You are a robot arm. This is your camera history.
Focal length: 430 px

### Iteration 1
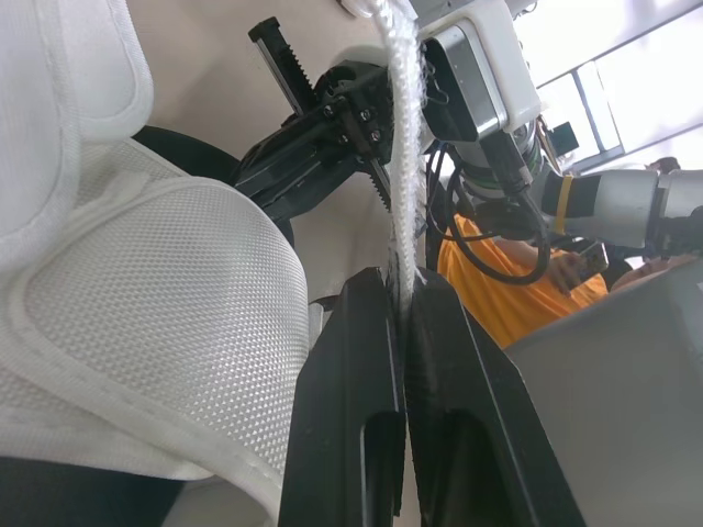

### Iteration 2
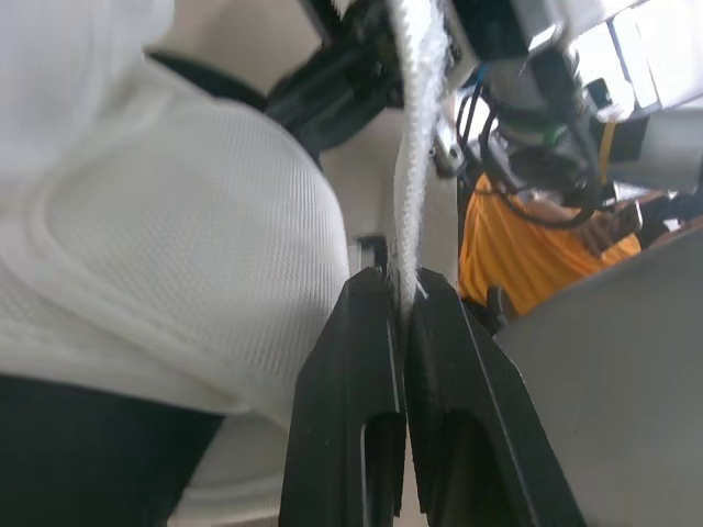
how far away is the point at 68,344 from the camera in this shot 69 millimetres
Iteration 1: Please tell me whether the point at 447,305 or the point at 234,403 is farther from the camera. the point at 234,403
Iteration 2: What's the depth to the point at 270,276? 93 millimetres
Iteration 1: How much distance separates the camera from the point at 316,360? 65 millimetres
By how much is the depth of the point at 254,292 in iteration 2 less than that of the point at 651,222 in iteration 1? 234 millimetres
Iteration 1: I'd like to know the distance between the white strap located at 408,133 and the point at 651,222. 328 millimetres
